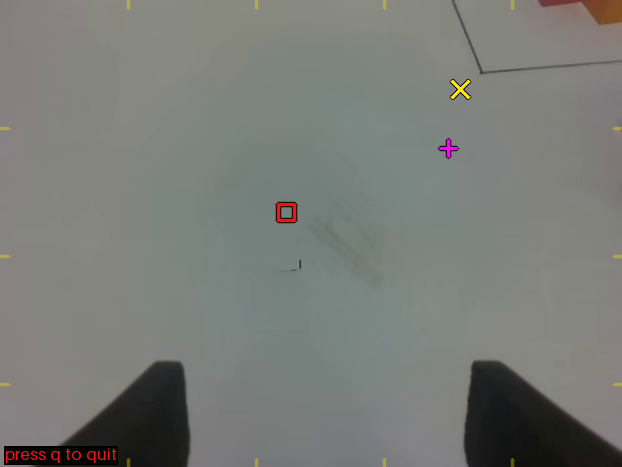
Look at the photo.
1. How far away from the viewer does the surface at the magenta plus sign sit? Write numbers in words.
Forty-seven centimetres
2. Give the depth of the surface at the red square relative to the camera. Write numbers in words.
Forty-three centimetres
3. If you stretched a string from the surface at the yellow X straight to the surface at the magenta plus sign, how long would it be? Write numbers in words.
Seven centimetres
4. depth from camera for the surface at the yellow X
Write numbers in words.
Fifty centimetres
